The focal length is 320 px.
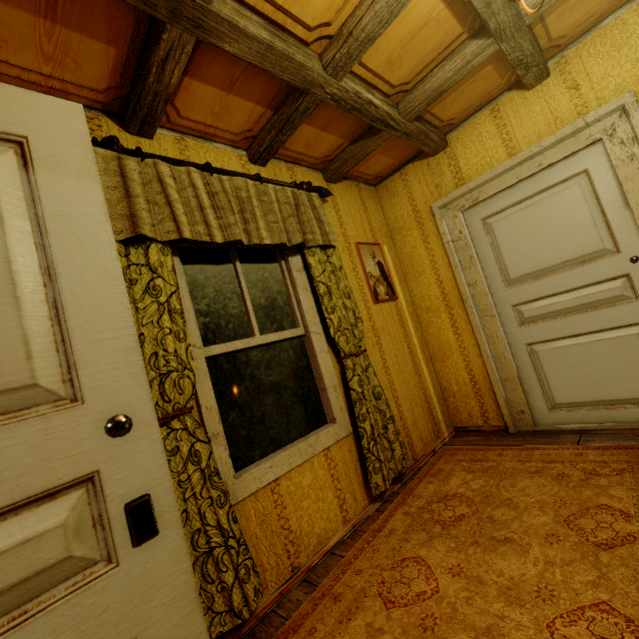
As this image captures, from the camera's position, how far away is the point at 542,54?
2.43 metres

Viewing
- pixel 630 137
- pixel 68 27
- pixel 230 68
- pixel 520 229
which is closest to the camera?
pixel 68 27

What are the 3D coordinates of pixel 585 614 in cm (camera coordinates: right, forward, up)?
(101, 121, -112)

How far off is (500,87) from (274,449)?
11.1 ft

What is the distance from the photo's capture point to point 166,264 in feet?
5.65

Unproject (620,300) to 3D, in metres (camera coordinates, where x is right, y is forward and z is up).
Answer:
(2.31, 2.45, 0.15)

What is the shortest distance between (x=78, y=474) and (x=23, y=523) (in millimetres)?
111

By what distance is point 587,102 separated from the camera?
2.38 metres

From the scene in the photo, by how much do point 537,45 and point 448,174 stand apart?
41.0 inches

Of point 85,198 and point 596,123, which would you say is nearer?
point 85,198

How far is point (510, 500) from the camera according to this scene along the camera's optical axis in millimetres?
2008

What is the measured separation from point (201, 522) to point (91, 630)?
912 mm

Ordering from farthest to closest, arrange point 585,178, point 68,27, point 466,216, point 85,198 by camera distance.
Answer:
1. point 466,216
2. point 585,178
3. point 68,27
4. point 85,198

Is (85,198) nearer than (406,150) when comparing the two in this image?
Yes

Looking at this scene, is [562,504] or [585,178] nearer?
[562,504]

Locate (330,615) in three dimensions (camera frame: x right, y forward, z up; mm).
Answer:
(56, 1546, -1432)

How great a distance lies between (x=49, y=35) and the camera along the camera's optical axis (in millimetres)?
1416

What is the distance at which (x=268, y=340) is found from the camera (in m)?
2.23

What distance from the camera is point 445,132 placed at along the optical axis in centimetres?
309

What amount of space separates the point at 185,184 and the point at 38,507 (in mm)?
1710

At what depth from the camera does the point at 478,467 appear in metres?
2.53

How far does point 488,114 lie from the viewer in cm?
284

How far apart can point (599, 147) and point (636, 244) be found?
78 cm
